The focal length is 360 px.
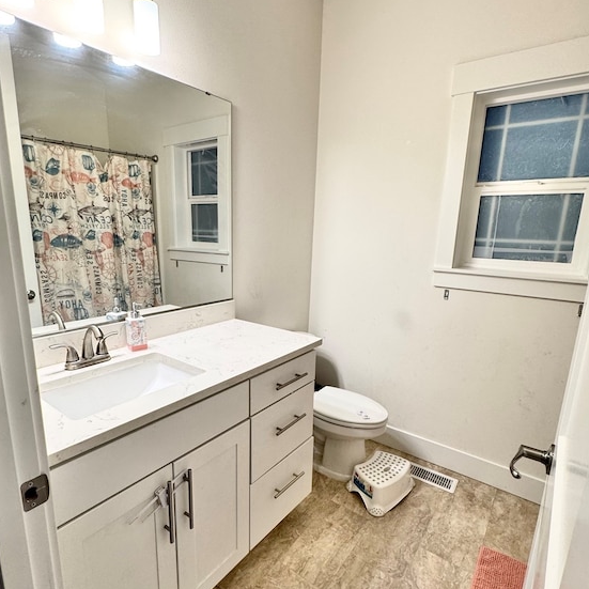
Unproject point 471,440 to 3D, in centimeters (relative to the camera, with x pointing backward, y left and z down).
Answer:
(-199, -97, 80)

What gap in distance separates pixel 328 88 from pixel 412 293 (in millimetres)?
1312

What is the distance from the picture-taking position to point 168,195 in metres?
1.52

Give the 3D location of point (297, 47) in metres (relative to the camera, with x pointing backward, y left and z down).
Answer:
(-2.04, -0.01, -1.34)

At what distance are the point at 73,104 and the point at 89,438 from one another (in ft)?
3.45

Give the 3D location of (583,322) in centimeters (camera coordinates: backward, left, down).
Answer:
(-87, -67, 7)

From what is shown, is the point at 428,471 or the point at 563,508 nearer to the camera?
the point at 563,508

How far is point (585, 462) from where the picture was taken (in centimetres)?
38

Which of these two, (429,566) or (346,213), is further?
(346,213)

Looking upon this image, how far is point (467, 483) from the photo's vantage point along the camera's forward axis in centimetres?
196

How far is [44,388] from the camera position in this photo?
39.2 inches

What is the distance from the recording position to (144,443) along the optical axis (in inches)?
34.8

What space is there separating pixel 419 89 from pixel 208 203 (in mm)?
1253

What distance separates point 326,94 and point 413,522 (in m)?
2.36

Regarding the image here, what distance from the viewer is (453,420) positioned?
6.67ft

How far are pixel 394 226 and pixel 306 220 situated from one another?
1.78 feet

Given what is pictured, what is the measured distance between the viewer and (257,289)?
1987mm

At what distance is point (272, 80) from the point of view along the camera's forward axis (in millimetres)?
1911

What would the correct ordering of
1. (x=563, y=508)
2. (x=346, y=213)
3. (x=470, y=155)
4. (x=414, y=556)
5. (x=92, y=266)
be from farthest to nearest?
(x=346, y=213), (x=470, y=155), (x=414, y=556), (x=92, y=266), (x=563, y=508)

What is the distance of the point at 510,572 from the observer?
144 centimetres

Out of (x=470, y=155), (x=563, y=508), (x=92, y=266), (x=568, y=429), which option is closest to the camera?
(x=563, y=508)

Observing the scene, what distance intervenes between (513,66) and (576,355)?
1472mm

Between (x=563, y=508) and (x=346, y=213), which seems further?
(x=346, y=213)
